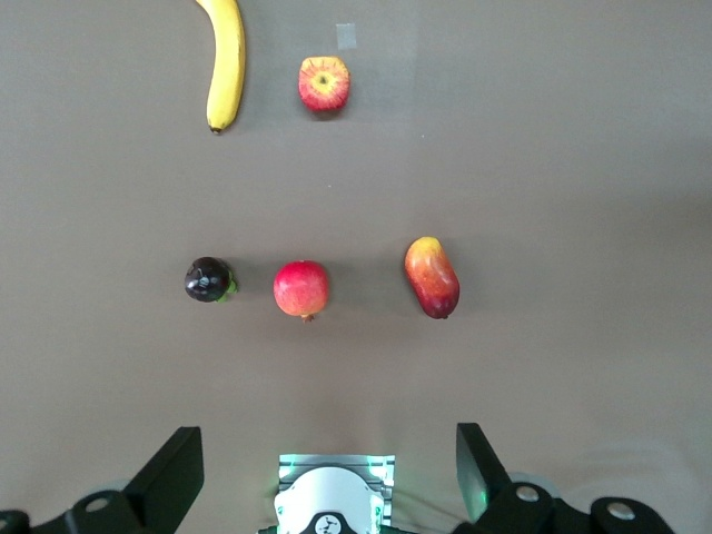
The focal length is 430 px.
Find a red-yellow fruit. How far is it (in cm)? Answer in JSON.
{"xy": [431, 275], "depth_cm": 59.6}
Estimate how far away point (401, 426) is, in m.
0.717
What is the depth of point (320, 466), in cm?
73.0
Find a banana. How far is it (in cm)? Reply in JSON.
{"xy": [224, 78], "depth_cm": 53.2}
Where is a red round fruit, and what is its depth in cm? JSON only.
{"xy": [300, 280], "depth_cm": 57.7}
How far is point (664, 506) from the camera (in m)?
0.792
